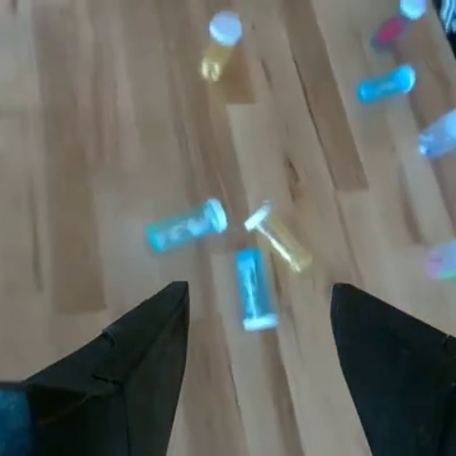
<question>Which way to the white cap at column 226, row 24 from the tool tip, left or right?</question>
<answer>Left.</answer>
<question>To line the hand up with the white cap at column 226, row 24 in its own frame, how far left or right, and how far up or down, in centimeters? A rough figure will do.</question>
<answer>2cm left; 10cm up.</answer>
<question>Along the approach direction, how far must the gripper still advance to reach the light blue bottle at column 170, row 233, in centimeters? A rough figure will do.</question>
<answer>22cm.</answer>
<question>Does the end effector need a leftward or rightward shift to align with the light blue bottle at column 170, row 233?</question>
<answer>Left.</answer>
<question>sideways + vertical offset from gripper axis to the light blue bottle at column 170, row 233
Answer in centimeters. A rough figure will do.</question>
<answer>6cm left; 6cm down.</answer>
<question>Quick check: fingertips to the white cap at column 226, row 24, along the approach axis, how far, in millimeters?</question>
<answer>288mm.</answer>
